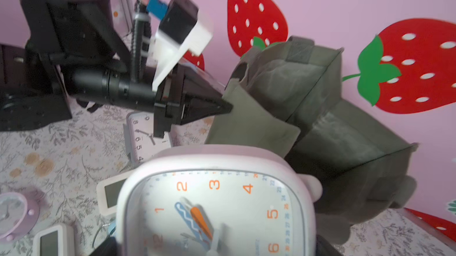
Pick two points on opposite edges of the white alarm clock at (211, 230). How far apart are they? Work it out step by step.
Physical span ≈ 8.7 cm
Edges: (116, 230), (315, 230)
Span in the image = 315 − 116 = 199 px
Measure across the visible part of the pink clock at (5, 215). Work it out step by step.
Physical span ≈ 8.6 cm
Edges: (5, 241), (6, 192)
Span in the image = √((6 − 5)² + (241 − 192)²) = 49 px
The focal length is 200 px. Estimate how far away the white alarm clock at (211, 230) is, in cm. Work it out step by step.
Distance = focal length × physical span / span in the image = 200 × 8.7 / 199 = 8.7 cm
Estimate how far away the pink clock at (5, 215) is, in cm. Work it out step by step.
Distance = focal length × physical span / span in the image = 200 × 8.6 / 49 = 35.1 cm
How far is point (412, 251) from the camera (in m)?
0.45
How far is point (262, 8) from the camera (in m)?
0.45
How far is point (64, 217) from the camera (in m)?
0.40
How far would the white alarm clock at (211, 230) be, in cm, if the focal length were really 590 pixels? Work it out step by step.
Distance = focal length × physical span / span in the image = 590 × 8.7 / 199 = 25.8 cm
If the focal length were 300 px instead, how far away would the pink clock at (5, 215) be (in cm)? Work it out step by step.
Distance = focal length × physical span / span in the image = 300 × 8.6 / 49 = 52.7 cm
